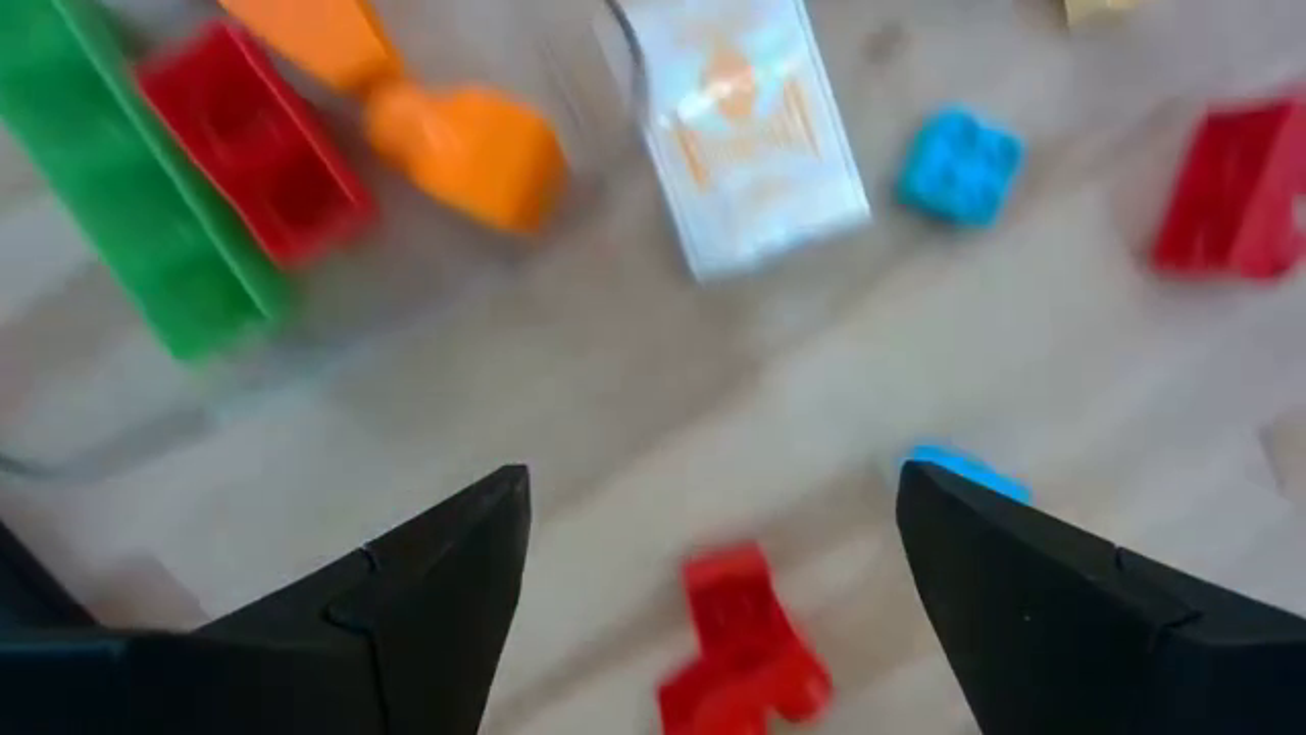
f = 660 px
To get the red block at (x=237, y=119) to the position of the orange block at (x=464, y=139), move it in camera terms 7.3 cm right, 1.3 cm down and 1.9 cm back.
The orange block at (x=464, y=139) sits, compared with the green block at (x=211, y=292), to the right in the photo.
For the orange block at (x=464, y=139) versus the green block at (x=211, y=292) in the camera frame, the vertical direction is up.
